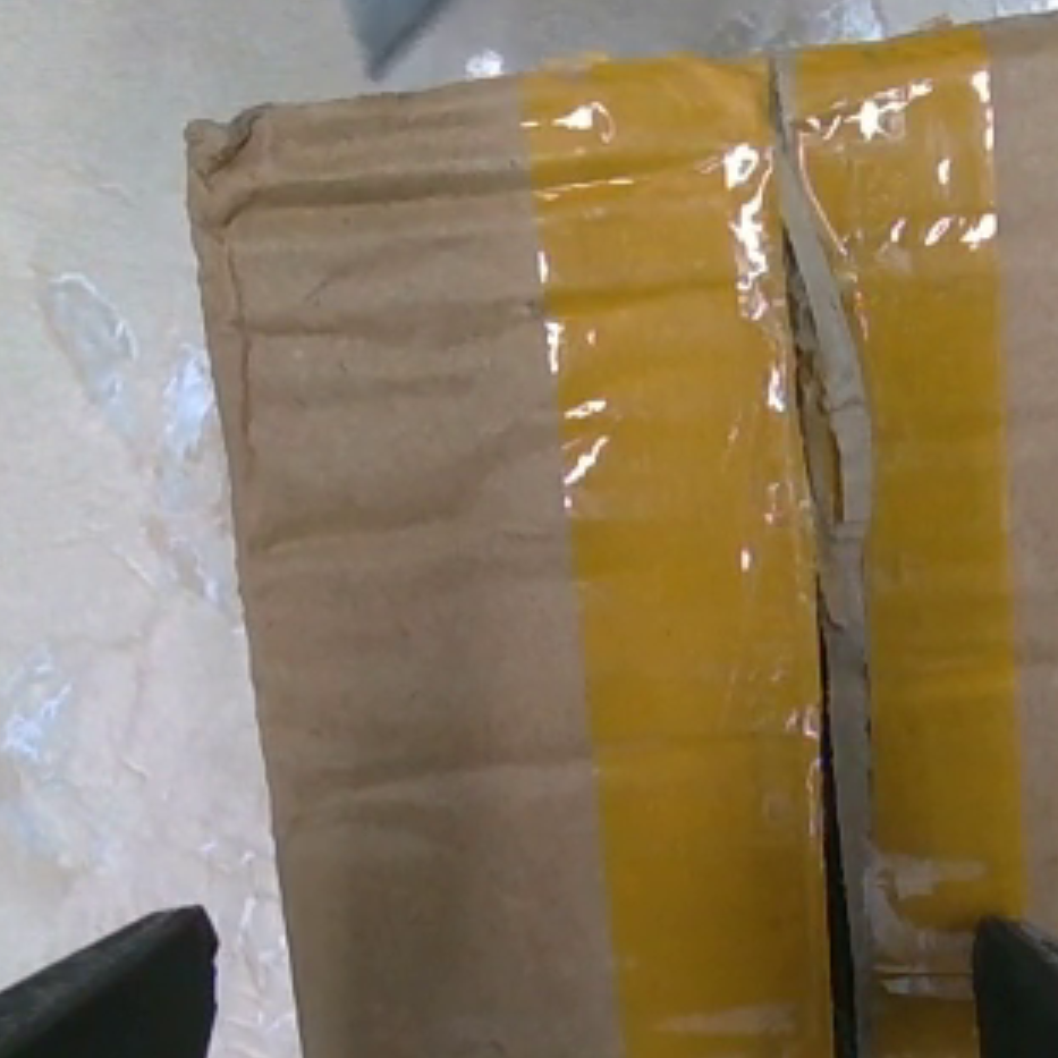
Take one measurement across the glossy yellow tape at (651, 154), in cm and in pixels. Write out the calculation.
Physical size ~ 2.2 cm
Edges: (601, 809), (818, 787)
Size in the image = sqrt((818 - 601)**2 + (809 - 787)**2) = 218 px
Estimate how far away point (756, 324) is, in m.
0.12
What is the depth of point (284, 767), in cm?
13.3
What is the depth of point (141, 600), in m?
0.27
